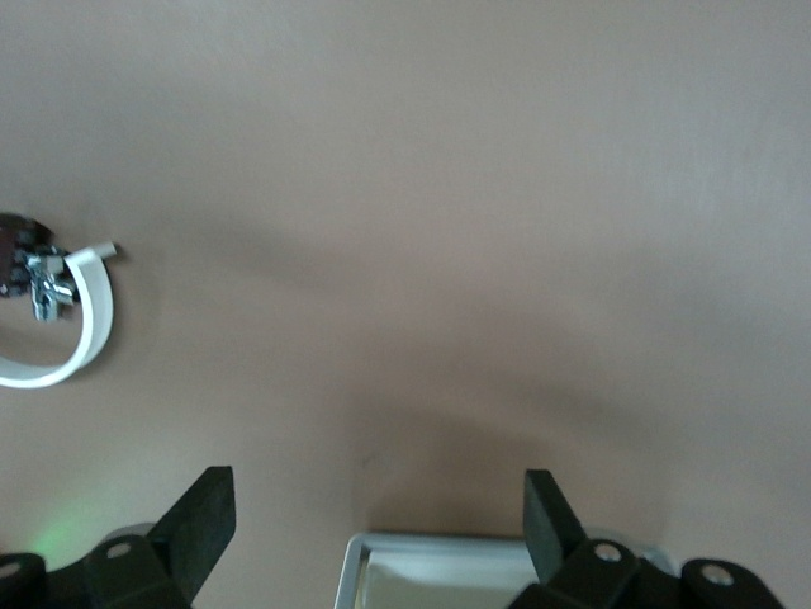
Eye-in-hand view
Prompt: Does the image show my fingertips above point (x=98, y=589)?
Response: yes

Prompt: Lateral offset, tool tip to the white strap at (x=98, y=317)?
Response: 23.5 cm left

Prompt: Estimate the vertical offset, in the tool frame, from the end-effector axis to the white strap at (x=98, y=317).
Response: 3.7 cm up

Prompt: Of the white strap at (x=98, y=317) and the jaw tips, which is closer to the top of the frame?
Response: the white strap at (x=98, y=317)

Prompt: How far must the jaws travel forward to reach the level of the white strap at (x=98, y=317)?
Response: 22.3 cm

